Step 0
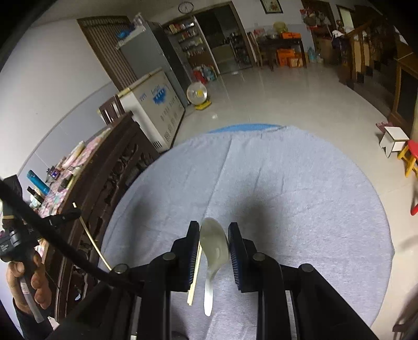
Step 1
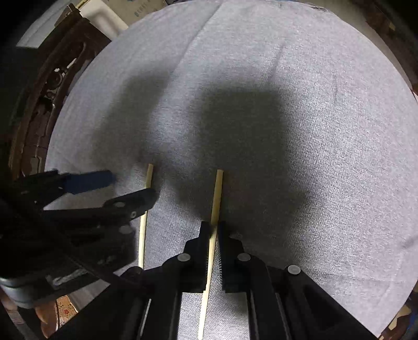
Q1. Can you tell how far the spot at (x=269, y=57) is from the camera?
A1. roughly 11.3 cm

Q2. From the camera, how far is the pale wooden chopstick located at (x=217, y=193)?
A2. roughly 11.7 cm

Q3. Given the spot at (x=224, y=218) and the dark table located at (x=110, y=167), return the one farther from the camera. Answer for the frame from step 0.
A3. the dark table located at (x=110, y=167)

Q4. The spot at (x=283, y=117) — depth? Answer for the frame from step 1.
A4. roughly 10.9 cm

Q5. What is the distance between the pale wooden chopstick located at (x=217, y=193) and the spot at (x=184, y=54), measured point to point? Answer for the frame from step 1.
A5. roughly 16.1 cm

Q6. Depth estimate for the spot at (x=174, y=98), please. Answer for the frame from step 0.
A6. roughly 216.8 cm

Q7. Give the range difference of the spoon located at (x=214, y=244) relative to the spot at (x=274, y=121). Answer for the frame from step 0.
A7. roughly -145.1 cm

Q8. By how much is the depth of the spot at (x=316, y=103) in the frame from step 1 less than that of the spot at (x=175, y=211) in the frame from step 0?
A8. 35.4 cm

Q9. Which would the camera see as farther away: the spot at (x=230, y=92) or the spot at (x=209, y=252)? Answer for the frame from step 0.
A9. the spot at (x=230, y=92)

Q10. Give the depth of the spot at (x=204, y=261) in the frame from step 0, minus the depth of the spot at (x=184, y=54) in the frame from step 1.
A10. 19.6 cm

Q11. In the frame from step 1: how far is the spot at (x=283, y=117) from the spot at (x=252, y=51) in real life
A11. roughly 8.5 cm

